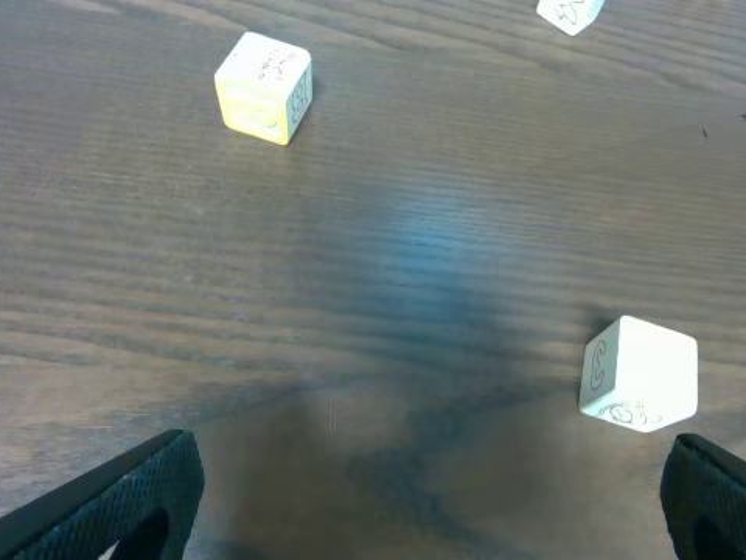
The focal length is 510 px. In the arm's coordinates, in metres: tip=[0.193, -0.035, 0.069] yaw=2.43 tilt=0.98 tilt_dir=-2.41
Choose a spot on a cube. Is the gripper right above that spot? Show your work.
Cube: pixel (639, 358)
Where the gripper would land: (377, 504)
Gap right in the picture ≈ 0.085 m
Gap up in the picture ≈ 0.044 m
Picture right, in the arm's axes = (cos(yaw), sin(yaw)) = (cos(2.43), sin(2.43)) = (-0.757, 0.653)
Picture up, in the arm's axes = (-sin(yaw), cos(yaw)) = (-0.653, -0.757)
Move = gap right · picture right + gap up · picture up = 0.085 · (-0.757, 0.653) + 0.044 · (-0.653, -0.757) = (-0.093, 0.022) m
New position = tip + move = (0.193, -0.035) + (-0.093, 0.022) = (0.100, -0.013) m
Distance to move = √((-0.093)² + 0.022²) = 0.096 m
Lined up (within 0.02 m)? 0.096 ≥ 0.02, so no
